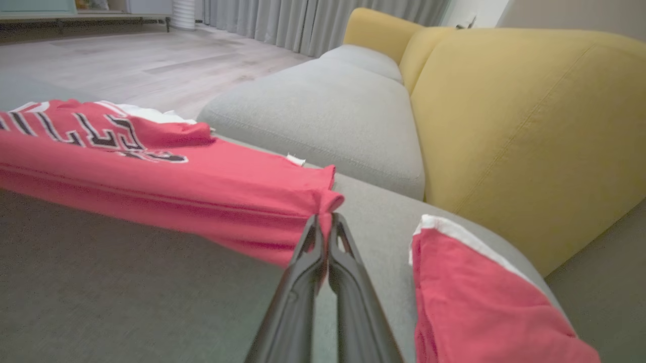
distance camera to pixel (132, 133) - 271 millimeters
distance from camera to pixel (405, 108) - 908 millimeters
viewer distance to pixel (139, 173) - 147 millimeters
